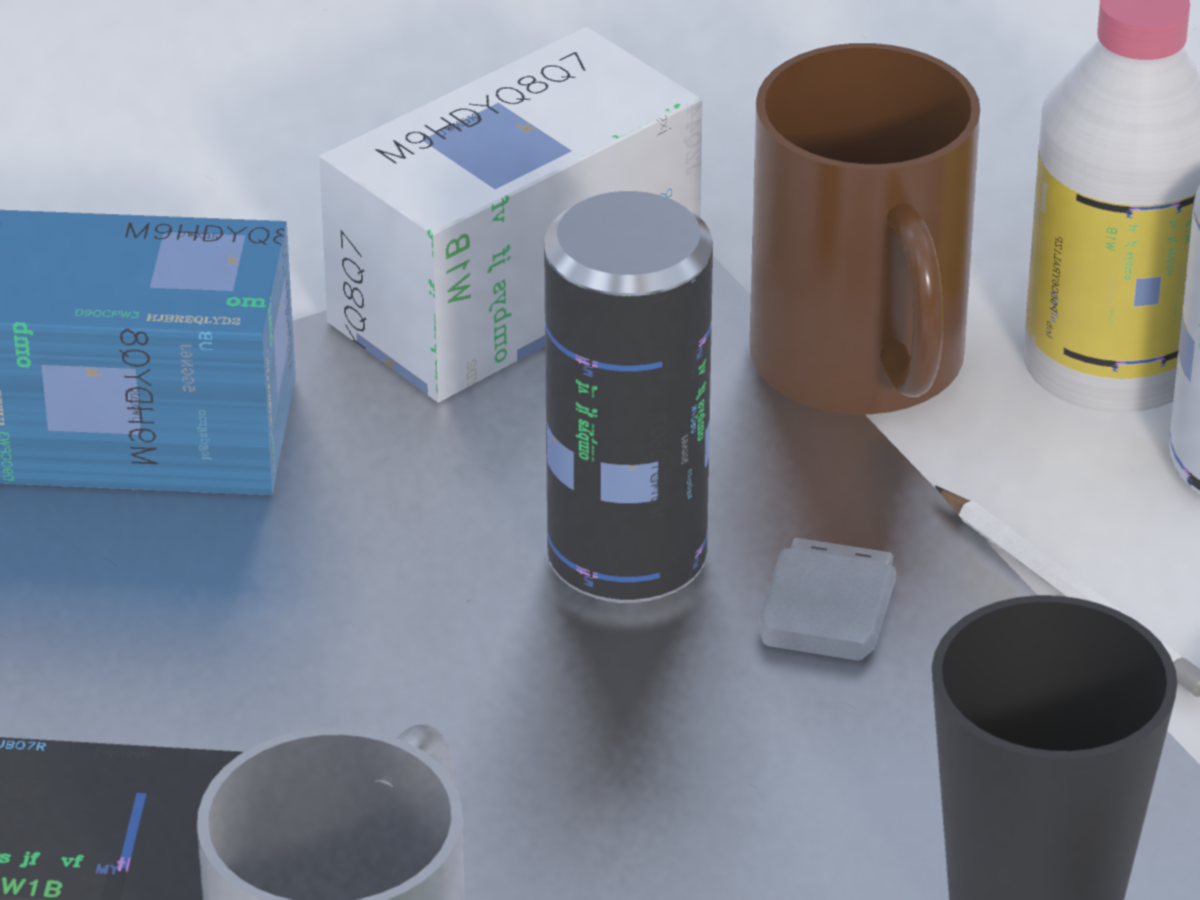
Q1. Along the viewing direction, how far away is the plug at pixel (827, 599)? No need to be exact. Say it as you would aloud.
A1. One hundred forty-three centimetres.

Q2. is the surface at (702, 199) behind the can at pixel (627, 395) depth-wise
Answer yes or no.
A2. Yes.

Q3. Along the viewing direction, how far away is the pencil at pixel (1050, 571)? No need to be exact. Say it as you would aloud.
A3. One hundred forty-four centimetres.

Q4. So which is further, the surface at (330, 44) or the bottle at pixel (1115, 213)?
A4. The surface at (330, 44).

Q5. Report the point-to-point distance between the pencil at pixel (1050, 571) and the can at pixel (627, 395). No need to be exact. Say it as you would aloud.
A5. Sixteen centimetres.

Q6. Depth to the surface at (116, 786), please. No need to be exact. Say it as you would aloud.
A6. One hundred thirty-three centimetres.

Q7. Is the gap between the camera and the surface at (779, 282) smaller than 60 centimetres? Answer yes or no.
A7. No.

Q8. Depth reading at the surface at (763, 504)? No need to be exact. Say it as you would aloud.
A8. One hundred forty-eight centimetres.

